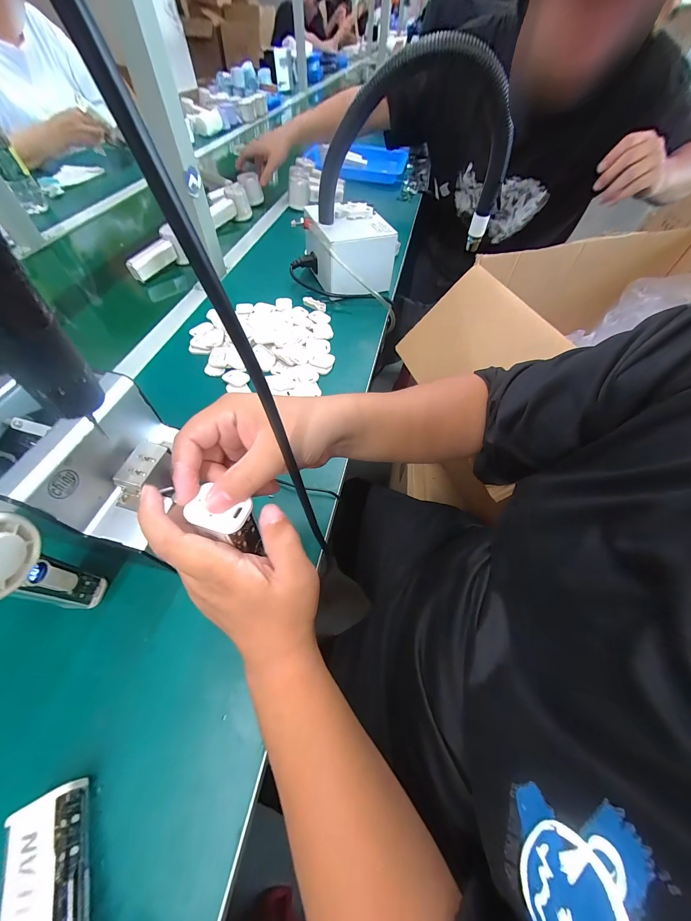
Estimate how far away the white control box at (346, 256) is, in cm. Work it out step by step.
Endpoints: (305, 246), (398, 246)
True size ≈ 17.9 cm
Apparent size = 398 − 305 = 93 px
Focal length ≈ 310 px
Depth = focal length × true size / apparent size = 310 × 17.9 / 93 = 59.7 cm
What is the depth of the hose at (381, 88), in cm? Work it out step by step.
Endpoints: (466, 33), (466, 251)
True size ≈ 33.5 cm
Apparent size = 251 − 33 = 218 px
Depth = focal length × true size / apparent size = 310 × 33.5 / 218 = 47.6 cm
